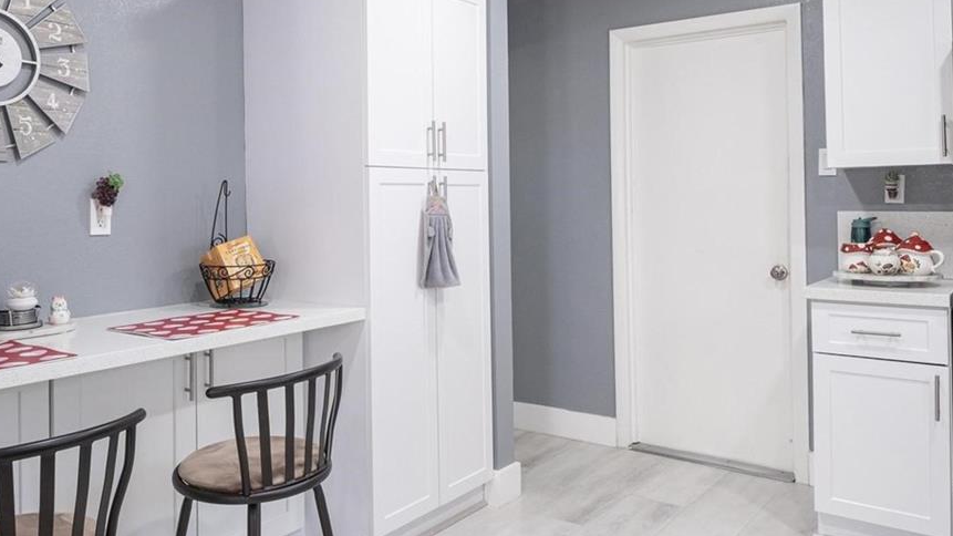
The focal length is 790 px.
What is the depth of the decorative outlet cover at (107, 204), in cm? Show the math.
Endpoints: (112, 172), (95, 235)
True span: about 21.4 cm
Apparent span = sqrt((112 - 95)^2 + (235 - 172)^2) = 65 px
Distance = focal length * true span / apparent span = 790 * 21.4 / 65 = 260.1 cm
